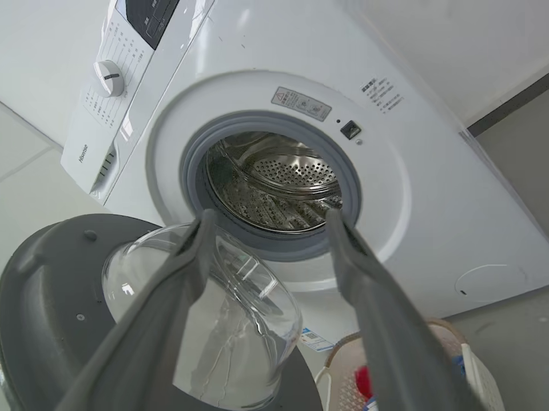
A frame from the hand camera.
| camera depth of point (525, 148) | 74 centimeters |
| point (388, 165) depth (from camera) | 43 centimeters |
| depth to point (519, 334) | 51 centimeters |
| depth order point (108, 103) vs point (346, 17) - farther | point (108, 103) |
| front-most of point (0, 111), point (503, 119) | point (503, 119) |
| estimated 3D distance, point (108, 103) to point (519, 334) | 84 centimeters |
